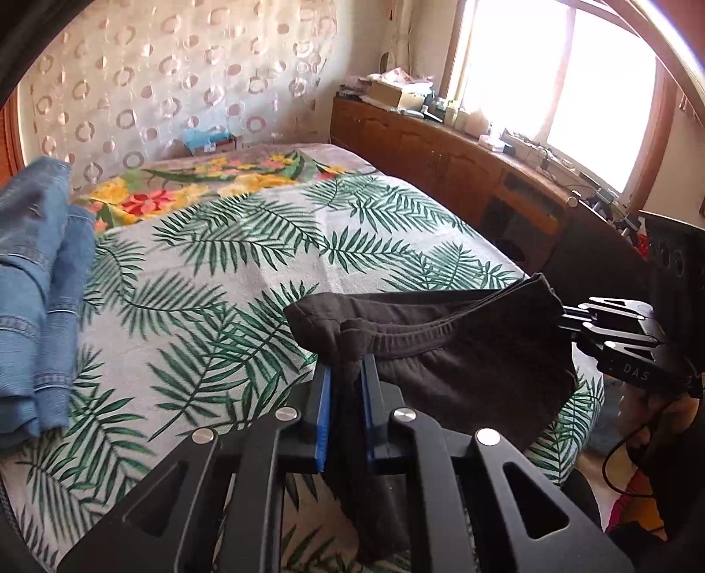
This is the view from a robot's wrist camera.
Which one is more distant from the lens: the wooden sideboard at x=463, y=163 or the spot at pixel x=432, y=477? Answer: I'd go with the wooden sideboard at x=463, y=163.
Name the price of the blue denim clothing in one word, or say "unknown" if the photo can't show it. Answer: Unknown
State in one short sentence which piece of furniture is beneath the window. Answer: A long wooden cabinet is beneath the window.
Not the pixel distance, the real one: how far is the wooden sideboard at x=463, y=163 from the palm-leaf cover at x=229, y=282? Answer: Estimated: 1384 mm.
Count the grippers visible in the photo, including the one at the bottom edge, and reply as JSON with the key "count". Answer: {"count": 2}
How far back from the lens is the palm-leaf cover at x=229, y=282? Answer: Maybe 225 mm.
